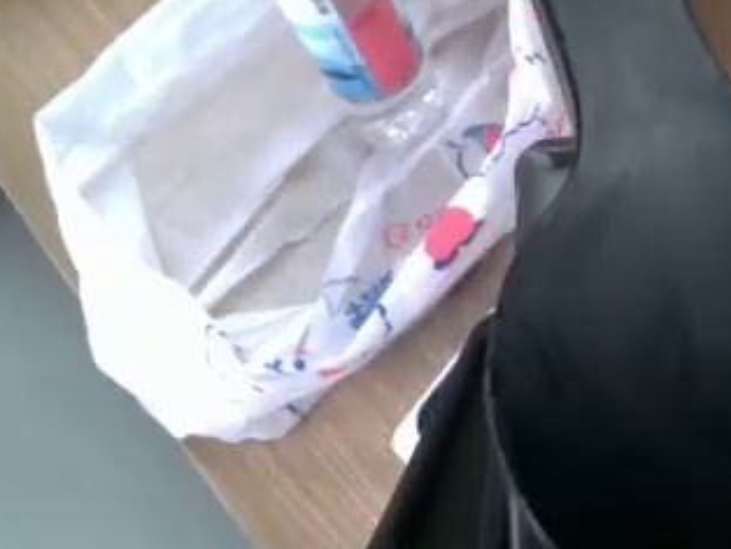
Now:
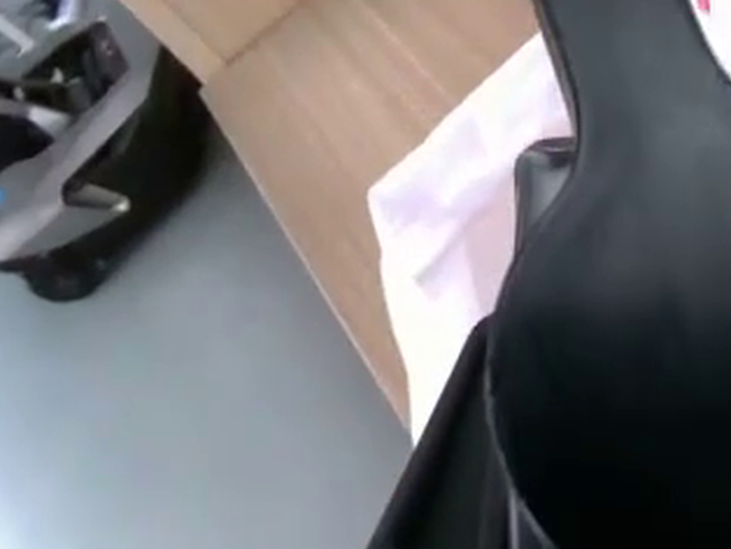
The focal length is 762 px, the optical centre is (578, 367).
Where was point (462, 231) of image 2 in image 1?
[125, 153]
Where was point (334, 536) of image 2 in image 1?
[129, 536]
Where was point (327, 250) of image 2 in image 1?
[37, 194]
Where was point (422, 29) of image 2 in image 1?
[132, 12]
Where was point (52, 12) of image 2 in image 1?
out of view
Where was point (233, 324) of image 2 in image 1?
[14, 338]
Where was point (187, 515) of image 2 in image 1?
out of view
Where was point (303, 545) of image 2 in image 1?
out of view
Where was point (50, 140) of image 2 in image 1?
out of view
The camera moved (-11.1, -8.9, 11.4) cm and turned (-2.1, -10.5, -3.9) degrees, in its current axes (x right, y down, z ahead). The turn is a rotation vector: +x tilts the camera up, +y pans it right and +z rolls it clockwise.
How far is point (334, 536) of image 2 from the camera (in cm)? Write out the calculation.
Match in image 1: (129, 536)
Lens distortion: small
Corrected for the turn = (129, 536) rotated by (2.1, 10.5, 3.9) degrees = (294, 470)
Disparity in y = 470 − 536 = -66 px
Pixels from centre = 470 − 367 = 103 px
Depth = (focal length × move down − pixels from centre × move ahead) / disparity = (762 × (-8.9) − 103 × 11.4) / (-66) = (-6781.8 − 1174.2) / (-66) = -7956 / (-66) = 120.5 cm
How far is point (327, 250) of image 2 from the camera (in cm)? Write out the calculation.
Match in image 1: (37, 194)
Lens distortion: too large to triangulate
Depth ≈ 45.1 cm
